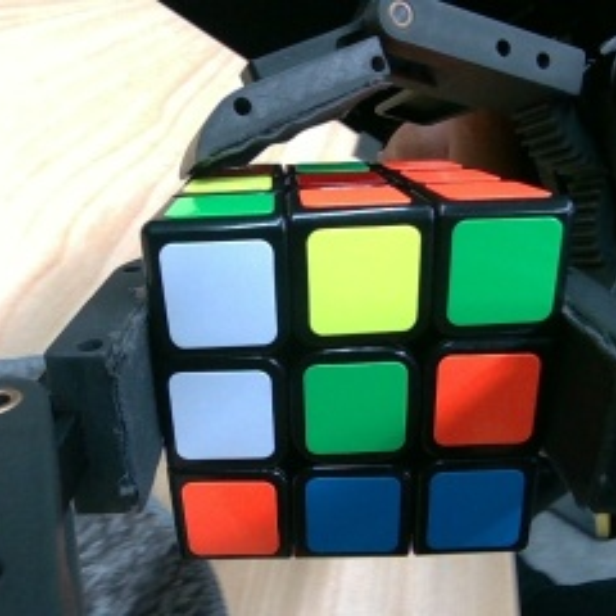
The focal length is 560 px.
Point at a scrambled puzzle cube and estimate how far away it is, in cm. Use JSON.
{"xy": [355, 373], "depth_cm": 8.6}
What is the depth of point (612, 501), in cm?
7.8
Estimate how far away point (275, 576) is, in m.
0.18
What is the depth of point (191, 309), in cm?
8.3
